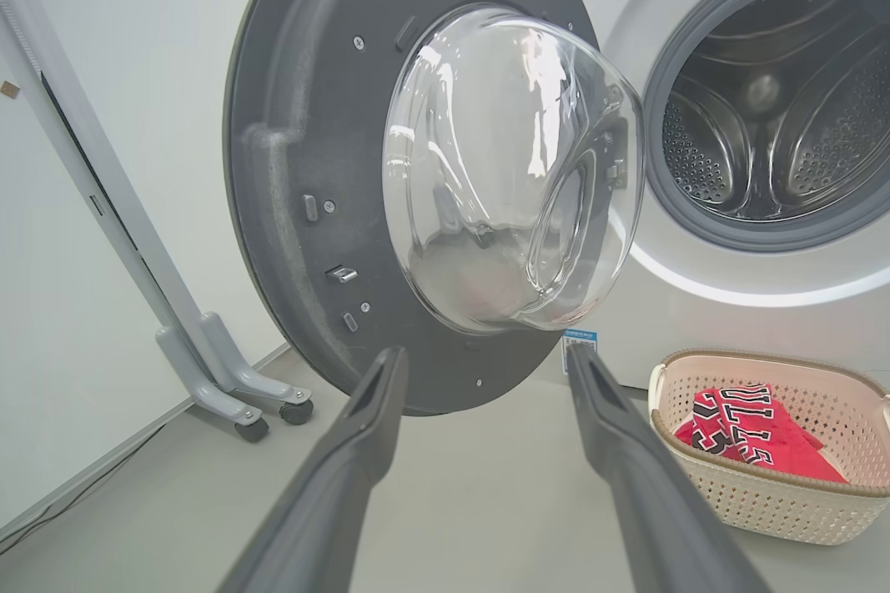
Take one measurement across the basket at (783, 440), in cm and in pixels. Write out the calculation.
Actual size ~ 25.0 cm
Edges: (769, 534), (796, 360)
Size in the image = sqrt((796 - 769)**2 + (534 - 360)**2) = 176 px
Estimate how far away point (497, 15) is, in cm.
31.7
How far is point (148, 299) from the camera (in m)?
0.80
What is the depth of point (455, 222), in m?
0.32
